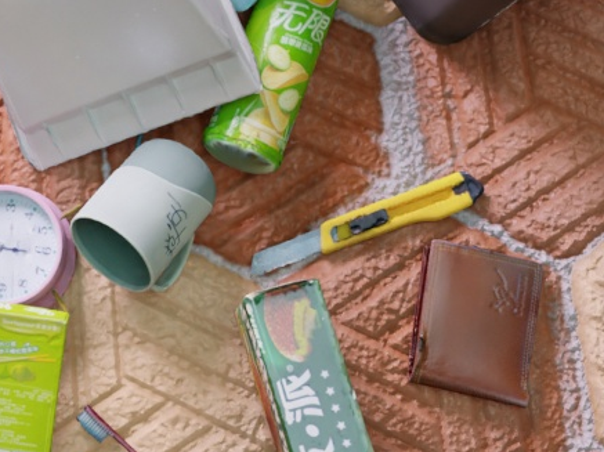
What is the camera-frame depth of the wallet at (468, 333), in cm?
105.7
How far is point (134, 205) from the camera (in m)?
1.006
